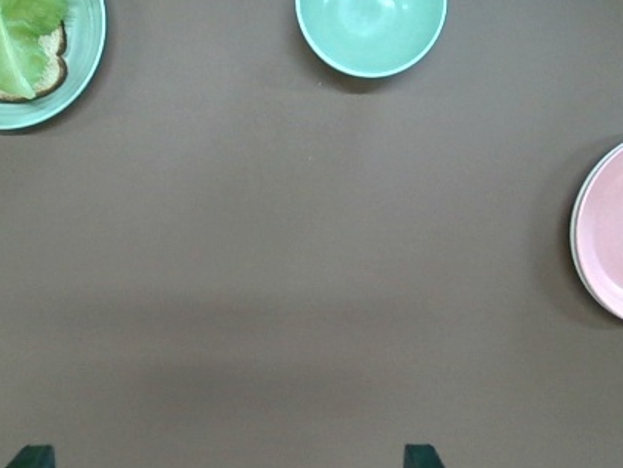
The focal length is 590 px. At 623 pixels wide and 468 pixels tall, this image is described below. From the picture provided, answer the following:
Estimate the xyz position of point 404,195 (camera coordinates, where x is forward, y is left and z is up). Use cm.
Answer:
(59.6, -9.1, 3.8)

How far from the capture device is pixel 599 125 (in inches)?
23.92

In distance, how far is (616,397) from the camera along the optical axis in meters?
0.637

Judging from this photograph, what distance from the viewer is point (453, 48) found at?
0.587 metres

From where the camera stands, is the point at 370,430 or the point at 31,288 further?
the point at 370,430

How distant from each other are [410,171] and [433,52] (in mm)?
117

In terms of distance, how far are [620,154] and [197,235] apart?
417 millimetres

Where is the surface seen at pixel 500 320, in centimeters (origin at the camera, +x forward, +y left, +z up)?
(61.7, -19.2, -8.9)

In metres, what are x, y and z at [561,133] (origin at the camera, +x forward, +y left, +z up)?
(0.605, -0.248, 0.100)

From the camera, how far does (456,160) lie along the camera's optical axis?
597 millimetres

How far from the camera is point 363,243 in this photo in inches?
23.46

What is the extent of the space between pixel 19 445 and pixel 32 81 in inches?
14.39

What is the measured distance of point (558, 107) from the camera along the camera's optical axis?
602 mm

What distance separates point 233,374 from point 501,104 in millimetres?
379

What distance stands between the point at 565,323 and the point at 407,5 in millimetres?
357

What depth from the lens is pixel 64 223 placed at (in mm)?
567

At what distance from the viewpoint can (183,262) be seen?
22.84 inches

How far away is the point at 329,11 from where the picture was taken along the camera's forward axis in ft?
1.823

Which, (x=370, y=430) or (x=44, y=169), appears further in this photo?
(x=370, y=430)

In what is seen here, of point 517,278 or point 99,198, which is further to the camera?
point 517,278

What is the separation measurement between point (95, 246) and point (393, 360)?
0.322 m
